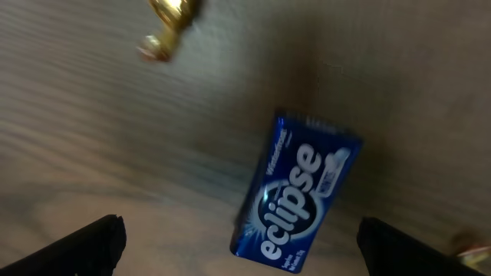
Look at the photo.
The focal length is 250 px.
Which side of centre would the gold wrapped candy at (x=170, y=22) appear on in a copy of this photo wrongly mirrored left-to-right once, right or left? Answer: Right.
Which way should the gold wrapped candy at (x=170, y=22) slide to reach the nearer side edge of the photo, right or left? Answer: Left.
